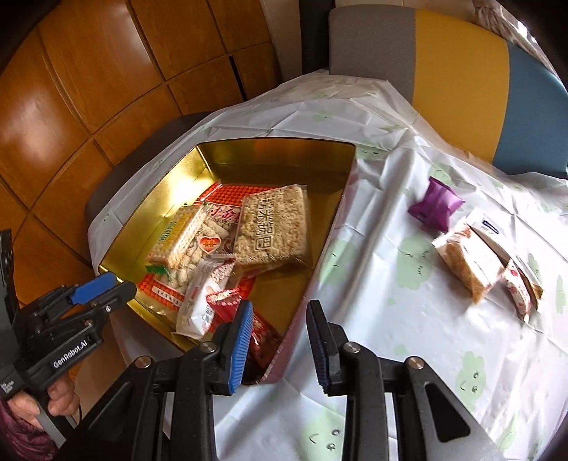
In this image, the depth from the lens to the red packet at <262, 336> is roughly 16.6 cm.
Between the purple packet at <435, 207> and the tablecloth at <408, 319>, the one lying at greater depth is the purple packet.
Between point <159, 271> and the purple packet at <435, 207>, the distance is 32.3 cm.
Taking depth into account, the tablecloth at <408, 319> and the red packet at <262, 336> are 13.0 cm apart.
